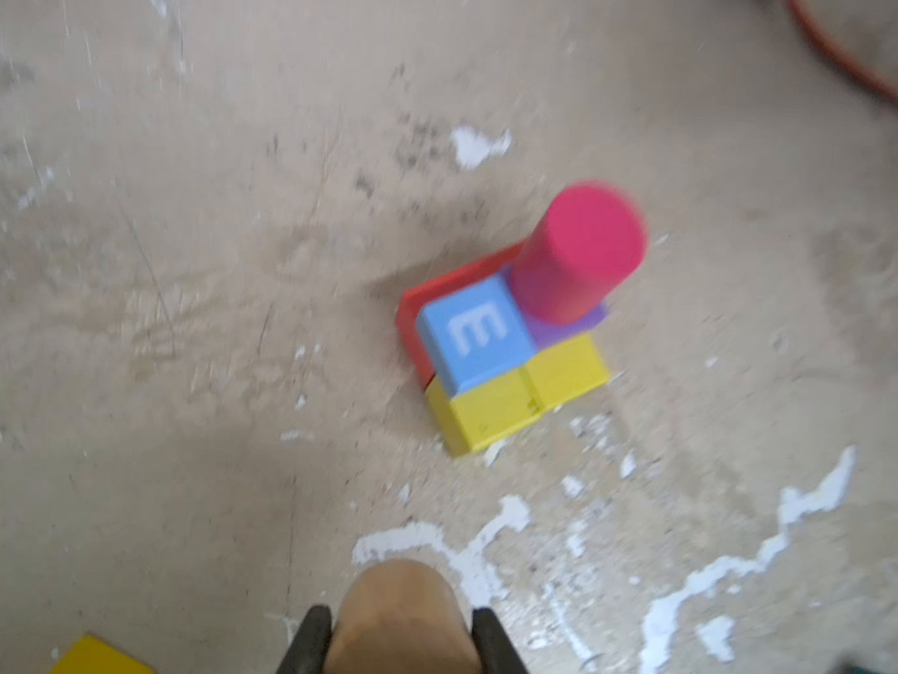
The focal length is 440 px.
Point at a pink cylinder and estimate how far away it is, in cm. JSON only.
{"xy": [579, 249], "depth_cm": 12.1}
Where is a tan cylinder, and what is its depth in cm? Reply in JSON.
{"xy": [403, 671], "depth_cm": 7.3}
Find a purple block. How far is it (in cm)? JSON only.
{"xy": [569, 324], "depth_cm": 14.8}
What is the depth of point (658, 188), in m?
0.222
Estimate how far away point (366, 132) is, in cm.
21.1
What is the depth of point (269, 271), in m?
0.190
